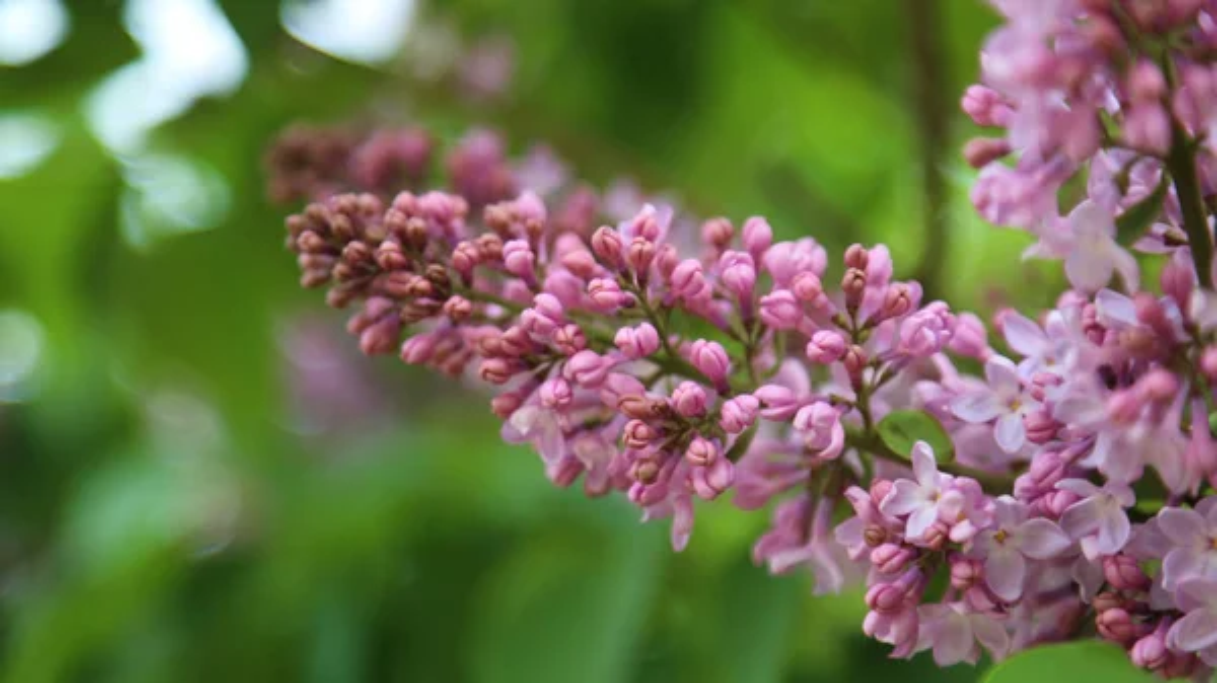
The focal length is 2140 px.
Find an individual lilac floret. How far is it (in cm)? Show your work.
Location: (1015, 546)
Endpoints: (992, 590), (1029, 511)
Size in pixels = √((1029 − 992)² + (590 − 511)²) = 87 px
Real size ≈ 1.4 cm
Distance = focal length × real size / size in pixels = 2140 × 1.4 / 87 = 34.4 cm
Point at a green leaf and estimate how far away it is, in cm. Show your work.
Location: (915, 432)
Endpoints: (879, 422), (954, 446)
Size in pixels = √((954 − 879)² + (446 − 422)²) = 79 px
Real size ≈ 1.4 cm
Distance = focal length × real size / size in pixels = 2140 × 1.4 / 79 = 37.9 cm
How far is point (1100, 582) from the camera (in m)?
0.35
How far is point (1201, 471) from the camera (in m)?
0.33
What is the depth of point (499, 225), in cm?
39.8
